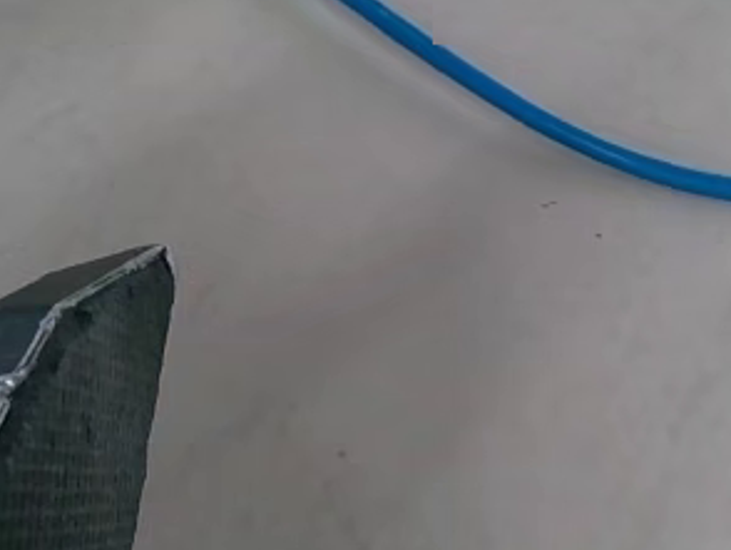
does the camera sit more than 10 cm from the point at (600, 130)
yep

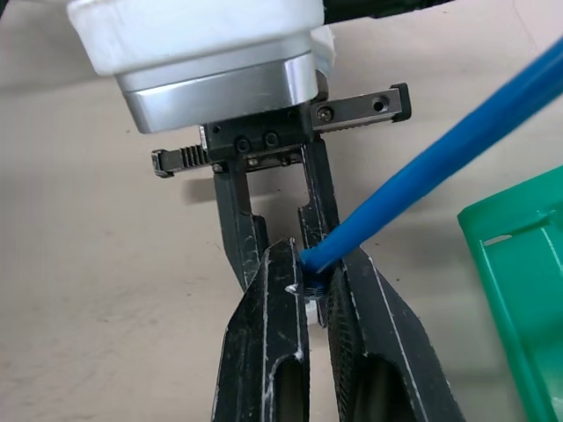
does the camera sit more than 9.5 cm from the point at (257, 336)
nope

